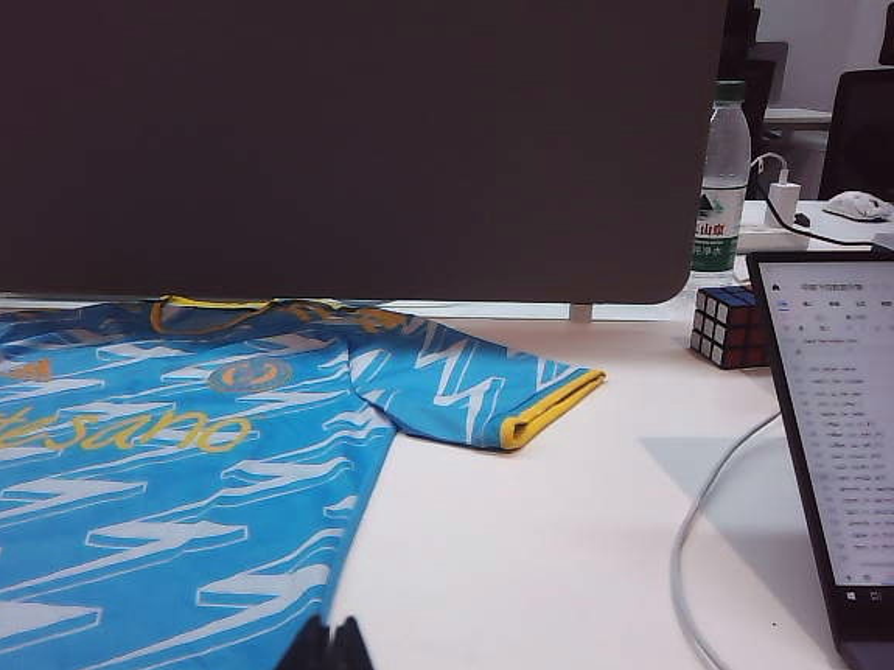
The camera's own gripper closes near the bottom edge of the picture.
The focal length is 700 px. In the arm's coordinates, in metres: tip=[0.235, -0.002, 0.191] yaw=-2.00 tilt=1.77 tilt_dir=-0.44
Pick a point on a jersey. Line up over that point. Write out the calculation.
Jersey: pixel (136, 493)
Going straight down, the gripper lands: below the image
Error right in the image ≈ -0.172 m
Error up in the image ≈ 0.327 m
Image right, in the arm's axes = (cos(yaw), sin(yaw)) = (cos(-2.00), sin(-2.00)) = (-0.416, -0.909)
Image up, in the arm's axes = (-sin(yaw), cos(yaw)) = (0.909, -0.416)
Move = error right × image right + error up × image up = -0.172 × (-0.416, -0.909) + 0.327 × (0.909, -0.416) = (0.369, 0.020) m
New position = tip + move = (0.235, -0.002) + (0.369, 0.020) = (0.604, 0.018) m
Length of the move = √(0.369² + 0.020²) = 0.370 m
Lined up to begin with (within 0.02 m)? 0.370 ≥ 0.02, so no
